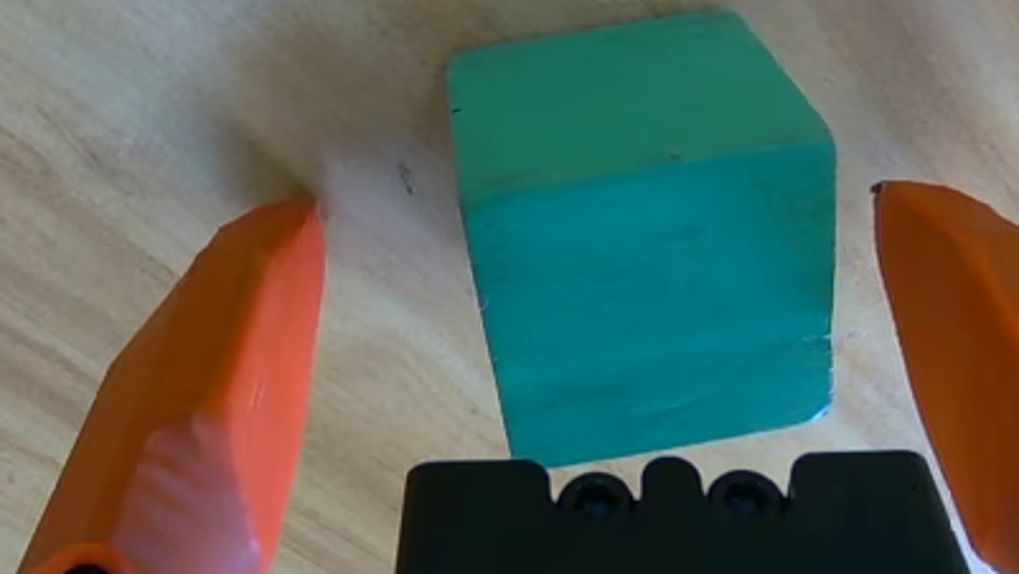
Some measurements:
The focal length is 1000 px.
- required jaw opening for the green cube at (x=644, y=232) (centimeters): 4.0
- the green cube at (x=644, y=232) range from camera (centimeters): 10.7
